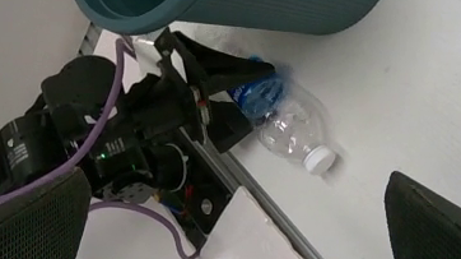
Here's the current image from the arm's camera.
Please work out how wide the bottle at (292, 132) is.

about 9.0 cm

distance camera the bottle at (292, 132)

about 56.1 cm

